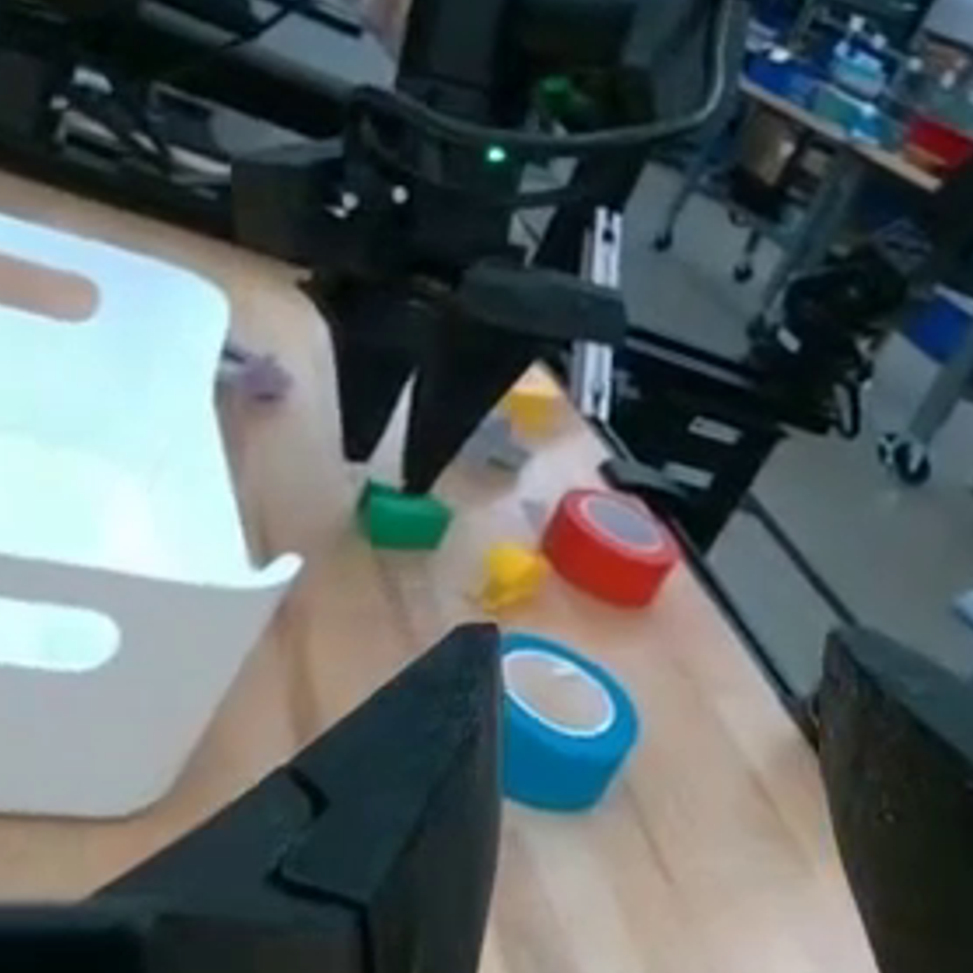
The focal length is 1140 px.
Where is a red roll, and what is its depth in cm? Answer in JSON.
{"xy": [614, 554], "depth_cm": 51.2}
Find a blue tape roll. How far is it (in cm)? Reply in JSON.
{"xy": [575, 719], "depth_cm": 38.0}
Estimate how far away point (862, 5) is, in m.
5.131
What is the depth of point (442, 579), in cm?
46.9
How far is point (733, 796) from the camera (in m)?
0.423
